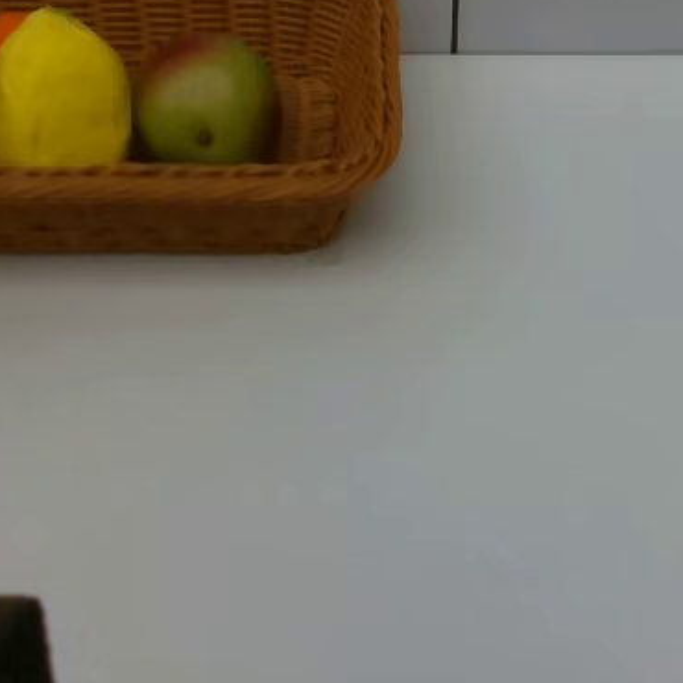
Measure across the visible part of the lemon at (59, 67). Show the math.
Real size ≈ 7.3 cm
Edges: (59, 11), (59, 165)
Size in pixels = 165 - 11 = 154 px
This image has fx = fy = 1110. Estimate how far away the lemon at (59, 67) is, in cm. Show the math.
Distance from the camera = focal length * real size / size in pixels = 1110 * 7.3 / 154 = 52.6 cm
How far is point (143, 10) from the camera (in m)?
0.628
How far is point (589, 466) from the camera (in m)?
0.470
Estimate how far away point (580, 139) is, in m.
0.629
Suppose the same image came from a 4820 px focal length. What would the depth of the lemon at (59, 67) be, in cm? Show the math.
Distance from the camera = focal length * real size / size in pixels = 4820 * 7.3 / 154 = 228.5 cm
